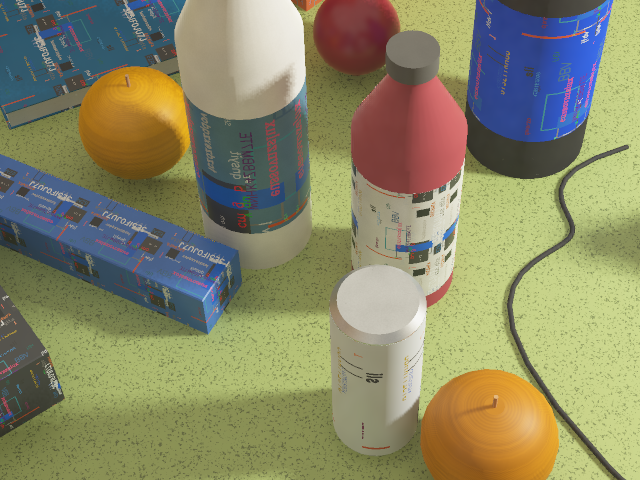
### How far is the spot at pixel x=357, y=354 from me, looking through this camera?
68.4 centimeters

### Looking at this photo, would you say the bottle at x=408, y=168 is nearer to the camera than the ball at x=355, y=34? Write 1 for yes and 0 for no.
1

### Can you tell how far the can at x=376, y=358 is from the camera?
68.2 centimeters

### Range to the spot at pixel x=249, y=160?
77.4 centimeters

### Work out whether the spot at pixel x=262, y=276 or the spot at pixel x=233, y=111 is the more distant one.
the spot at pixel x=262, y=276

